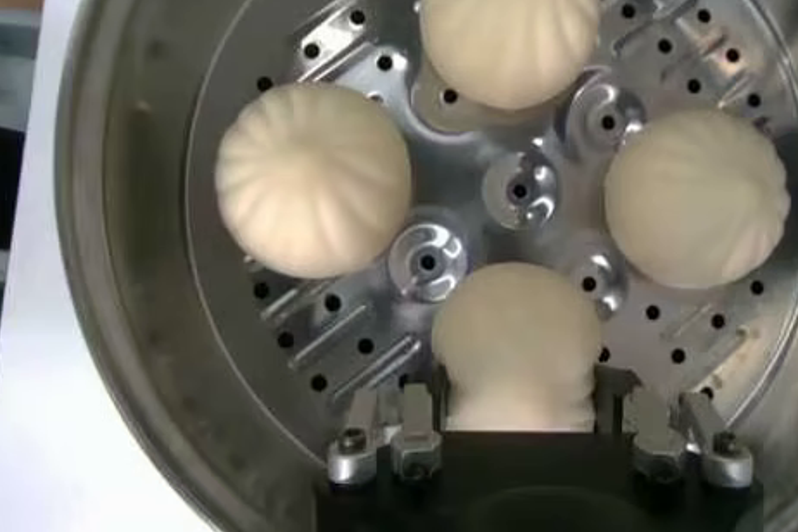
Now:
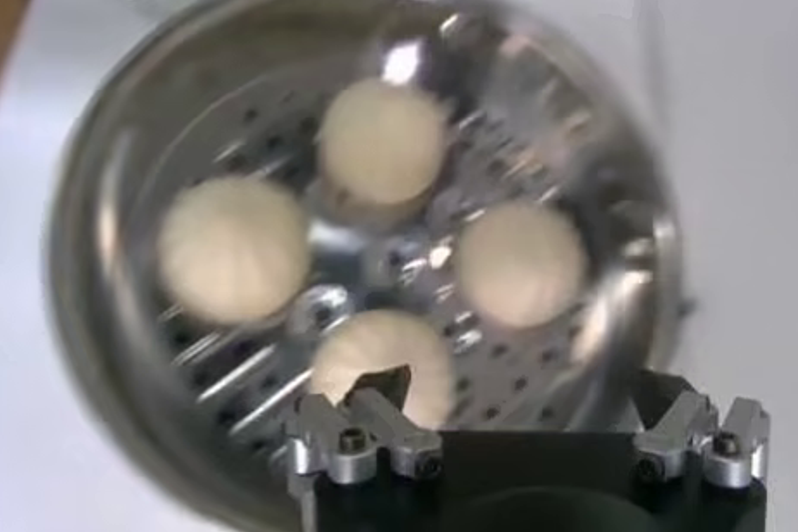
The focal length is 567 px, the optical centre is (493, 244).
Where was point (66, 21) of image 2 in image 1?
out of view
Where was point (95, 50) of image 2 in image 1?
out of view
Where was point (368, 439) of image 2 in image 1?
on the gripper
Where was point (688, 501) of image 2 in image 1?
on the gripper
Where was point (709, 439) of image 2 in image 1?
on the gripper
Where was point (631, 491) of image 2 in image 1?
on the gripper
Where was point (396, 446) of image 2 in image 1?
on the gripper
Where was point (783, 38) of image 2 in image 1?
out of view
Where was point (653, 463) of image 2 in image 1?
on the gripper
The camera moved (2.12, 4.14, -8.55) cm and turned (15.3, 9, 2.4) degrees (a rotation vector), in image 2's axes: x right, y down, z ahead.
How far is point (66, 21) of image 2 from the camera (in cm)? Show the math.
In image 1: out of view, so can't triangulate
Depth by eye ~ 47.1 cm
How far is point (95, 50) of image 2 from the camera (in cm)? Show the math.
In image 1: out of view, so can't triangulate
Depth by eye ~ 46.9 cm
